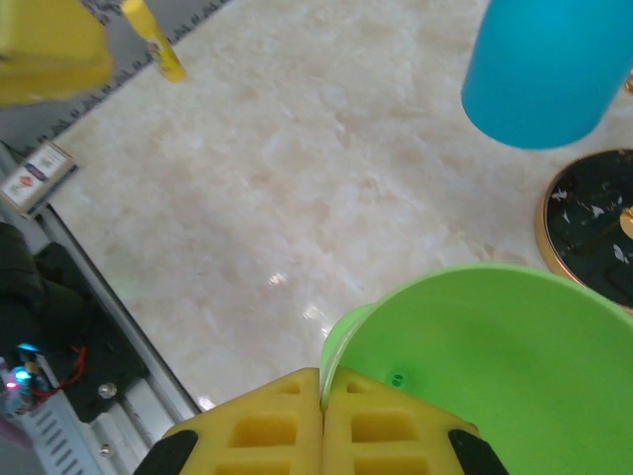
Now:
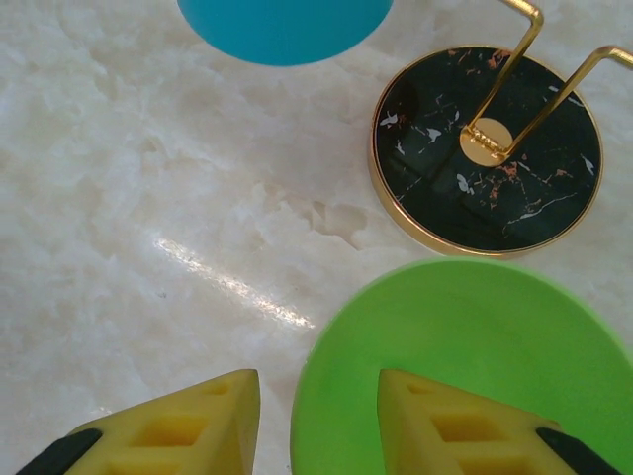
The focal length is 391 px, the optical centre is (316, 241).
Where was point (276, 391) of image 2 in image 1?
hidden
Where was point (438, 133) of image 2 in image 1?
[601, 211]
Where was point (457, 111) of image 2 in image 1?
[620, 197]
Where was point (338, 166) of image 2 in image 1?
[509, 223]
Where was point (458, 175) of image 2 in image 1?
[614, 245]
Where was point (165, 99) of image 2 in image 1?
[383, 153]
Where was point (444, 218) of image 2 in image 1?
[598, 276]
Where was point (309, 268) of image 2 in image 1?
hidden
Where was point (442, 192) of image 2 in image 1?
[599, 257]
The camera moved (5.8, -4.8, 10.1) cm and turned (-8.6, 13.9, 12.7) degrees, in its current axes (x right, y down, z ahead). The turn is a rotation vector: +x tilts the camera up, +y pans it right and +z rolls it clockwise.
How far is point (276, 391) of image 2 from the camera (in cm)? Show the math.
In image 1: hidden, so can't triangulate
Depth: about 24.3 cm
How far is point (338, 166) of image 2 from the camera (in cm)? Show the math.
In image 1: (509, 223)
Lens distortion: small
With the camera's turn undone = (509, 223) rotated by (8.6, -13.9, -12.7) degrees = (391, 138)
Shift in x = 391 - 338 = 53 px
Pixels from centre = 391 - 316 = 75 px
Depth = (focal length * move right - pixels from centre * move ahead) / shift = (391 * 5.8 - 75 * 10.1) / 53 = (2267.8 - 757.5) / 53 = 1510.3 / 53 = 28.5 cm
